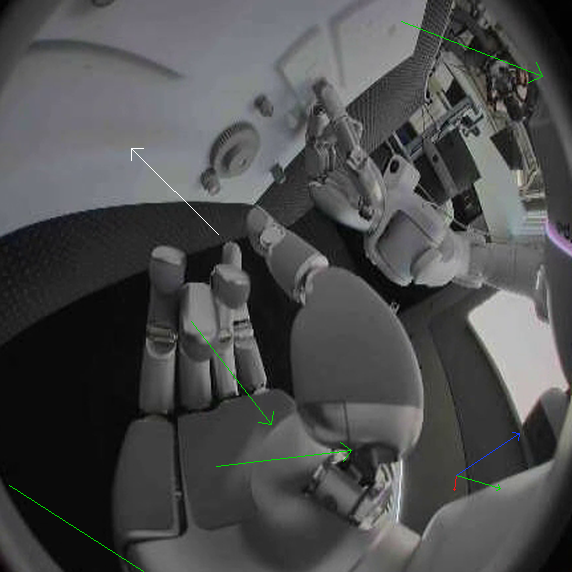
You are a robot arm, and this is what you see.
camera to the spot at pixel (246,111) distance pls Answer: roughly 14.1 cm
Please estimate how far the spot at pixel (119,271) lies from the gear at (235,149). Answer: roughly 20.4 cm
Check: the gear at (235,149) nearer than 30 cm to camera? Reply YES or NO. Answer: YES
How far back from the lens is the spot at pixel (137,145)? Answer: roughly 8.8 cm
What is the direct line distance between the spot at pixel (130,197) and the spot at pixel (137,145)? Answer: roughly 4.7 cm
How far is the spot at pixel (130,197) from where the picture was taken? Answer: roughly 11.7 cm
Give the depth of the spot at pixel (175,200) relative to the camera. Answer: roughly 17.2 cm
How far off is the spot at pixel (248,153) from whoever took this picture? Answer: roughly 17.1 cm
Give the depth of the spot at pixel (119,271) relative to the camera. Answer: roughly 17.7 cm
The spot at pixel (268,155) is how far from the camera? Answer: roughly 23.3 cm
